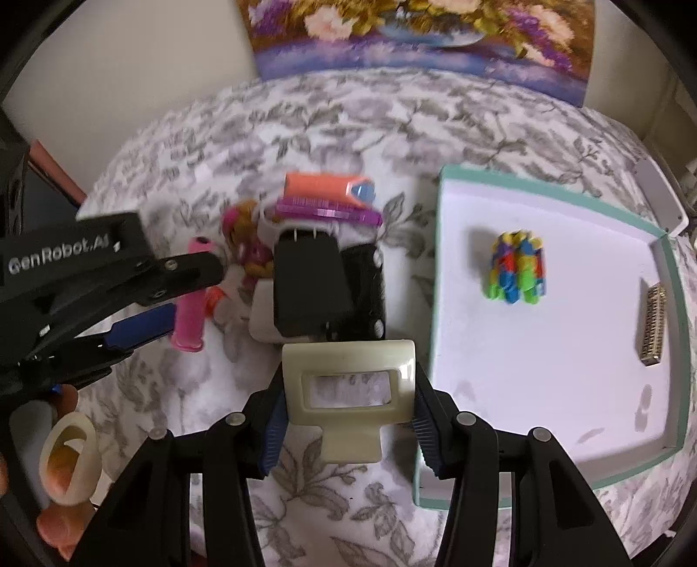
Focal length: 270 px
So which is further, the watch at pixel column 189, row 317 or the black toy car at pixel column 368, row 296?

The black toy car.

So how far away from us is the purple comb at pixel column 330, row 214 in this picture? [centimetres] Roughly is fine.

19 cm.

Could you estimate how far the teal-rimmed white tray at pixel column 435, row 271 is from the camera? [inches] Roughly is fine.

6 in.

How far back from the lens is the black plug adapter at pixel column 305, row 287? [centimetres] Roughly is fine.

14 cm.

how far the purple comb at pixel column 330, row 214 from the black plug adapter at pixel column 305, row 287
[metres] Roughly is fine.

0.07 m.

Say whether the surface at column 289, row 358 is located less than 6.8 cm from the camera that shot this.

No.

